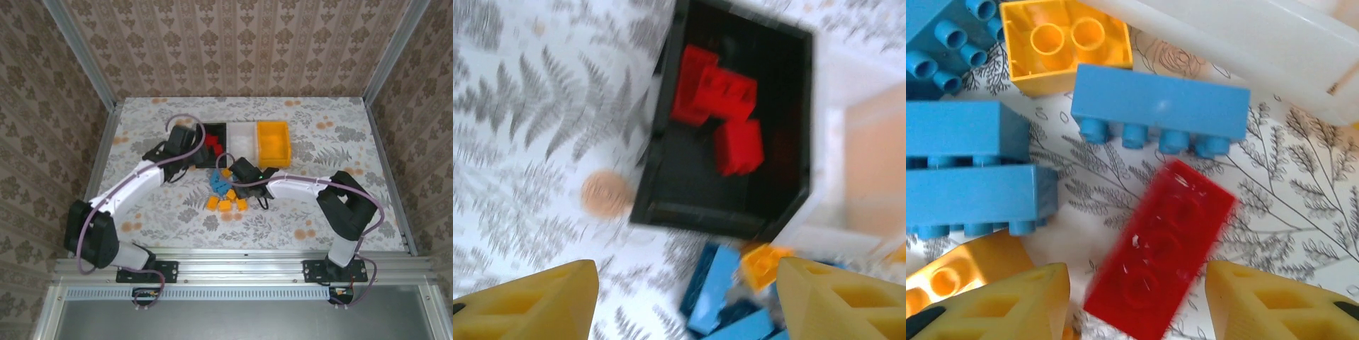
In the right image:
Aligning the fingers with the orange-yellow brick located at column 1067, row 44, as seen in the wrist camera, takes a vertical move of 70 mm up.
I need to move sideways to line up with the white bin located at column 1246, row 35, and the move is 39 mm right.
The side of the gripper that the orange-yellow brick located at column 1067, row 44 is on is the left.
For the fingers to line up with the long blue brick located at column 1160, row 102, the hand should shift 8 mm right.
